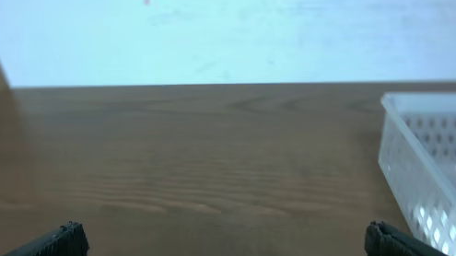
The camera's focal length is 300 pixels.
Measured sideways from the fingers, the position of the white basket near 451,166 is 11.0 in right.
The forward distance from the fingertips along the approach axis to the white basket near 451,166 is 9.4 in.
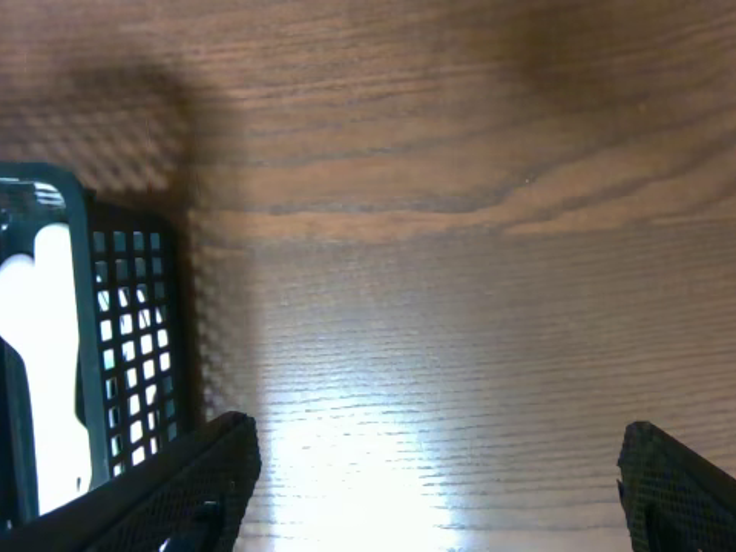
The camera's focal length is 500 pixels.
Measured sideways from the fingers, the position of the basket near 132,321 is 5.3 in left.
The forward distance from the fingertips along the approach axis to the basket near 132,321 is 4.6 in.
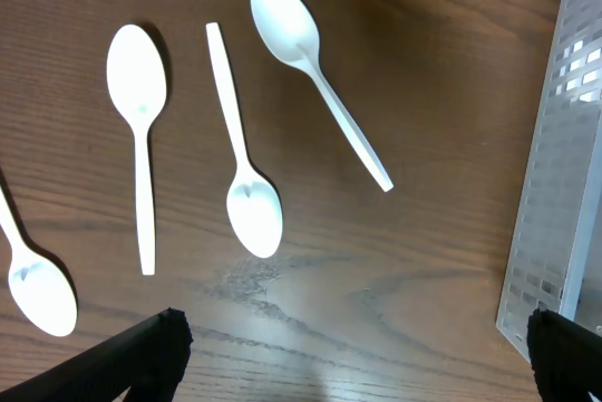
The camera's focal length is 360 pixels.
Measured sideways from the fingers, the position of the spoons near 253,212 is 2.9 in left.
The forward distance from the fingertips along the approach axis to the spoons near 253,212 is 6.3 in.
